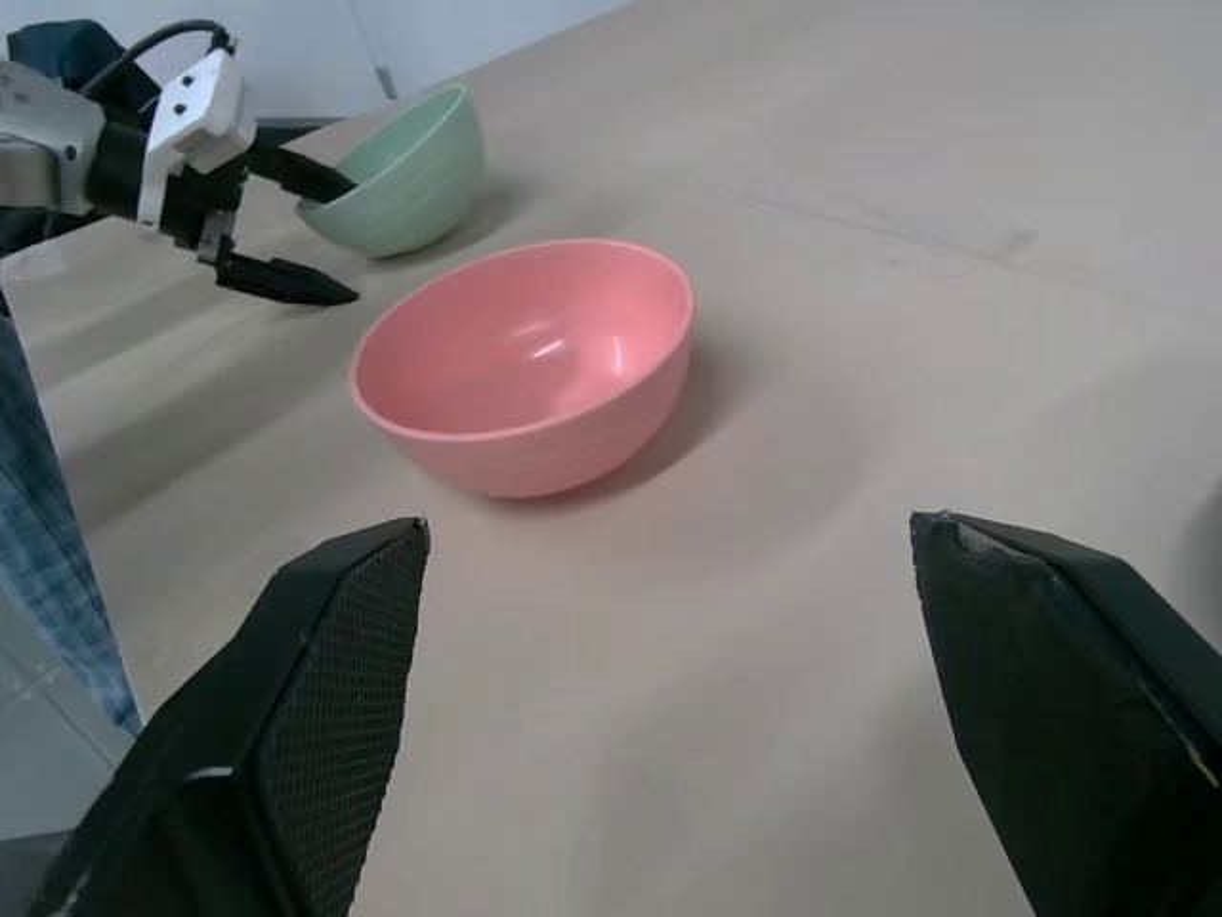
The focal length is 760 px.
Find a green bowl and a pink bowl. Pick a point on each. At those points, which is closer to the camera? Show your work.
Green bowl: at (417, 172), depth ≈ 42.8 cm
Pink bowl: at (520, 377), depth ≈ 32.0 cm
Comparison: 32.0 < 42.8
Closer: pink bowl
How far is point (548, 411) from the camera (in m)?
0.304
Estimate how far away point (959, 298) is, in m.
0.322
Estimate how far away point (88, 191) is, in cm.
36.4
